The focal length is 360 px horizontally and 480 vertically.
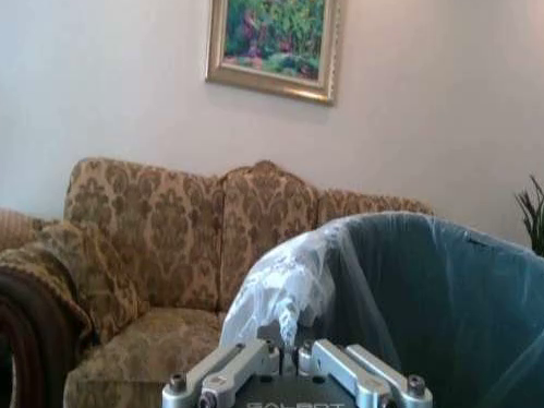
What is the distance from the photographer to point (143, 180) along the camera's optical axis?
1.76 m

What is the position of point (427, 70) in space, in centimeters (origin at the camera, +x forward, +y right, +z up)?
(249.0, 107.6, 69.6)

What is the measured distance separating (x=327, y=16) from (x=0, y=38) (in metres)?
1.84

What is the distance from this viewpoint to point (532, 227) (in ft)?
8.25

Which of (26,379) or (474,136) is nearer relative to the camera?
(26,379)

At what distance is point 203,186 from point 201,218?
0.440 feet

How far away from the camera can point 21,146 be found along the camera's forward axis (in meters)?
1.86

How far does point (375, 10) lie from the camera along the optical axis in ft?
7.80

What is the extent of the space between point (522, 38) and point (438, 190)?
1121 mm

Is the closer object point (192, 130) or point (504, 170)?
point (192, 130)

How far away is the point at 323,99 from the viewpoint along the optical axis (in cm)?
228.4

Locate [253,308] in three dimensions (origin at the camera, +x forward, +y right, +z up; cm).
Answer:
(21.9, -1.2, -4.9)

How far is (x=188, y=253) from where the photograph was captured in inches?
69.52

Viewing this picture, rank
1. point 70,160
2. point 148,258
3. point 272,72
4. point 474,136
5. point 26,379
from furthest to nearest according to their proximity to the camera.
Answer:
point 474,136, point 272,72, point 70,160, point 148,258, point 26,379

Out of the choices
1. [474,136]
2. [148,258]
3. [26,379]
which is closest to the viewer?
[26,379]

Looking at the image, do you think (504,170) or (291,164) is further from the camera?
(504,170)

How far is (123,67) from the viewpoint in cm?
199.4

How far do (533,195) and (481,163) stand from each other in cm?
53.7

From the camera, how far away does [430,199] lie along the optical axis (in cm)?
250.5

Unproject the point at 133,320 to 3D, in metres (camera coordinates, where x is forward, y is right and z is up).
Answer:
(1.444, -0.579, -0.361)

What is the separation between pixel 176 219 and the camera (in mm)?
1772

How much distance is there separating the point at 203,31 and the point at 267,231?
3.211ft

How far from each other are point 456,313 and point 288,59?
6.924ft
